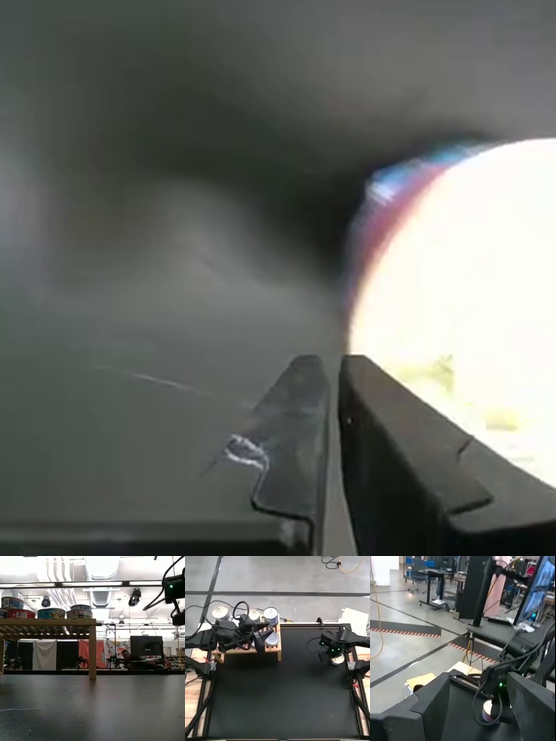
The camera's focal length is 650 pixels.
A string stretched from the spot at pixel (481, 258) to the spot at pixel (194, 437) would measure 4 inches.
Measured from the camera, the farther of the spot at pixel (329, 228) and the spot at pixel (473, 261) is the spot at pixel (329, 228).
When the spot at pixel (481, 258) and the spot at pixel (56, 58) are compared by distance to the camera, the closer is the spot at pixel (481, 258).
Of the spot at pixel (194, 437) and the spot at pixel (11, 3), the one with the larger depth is the spot at pixel (194, 437).
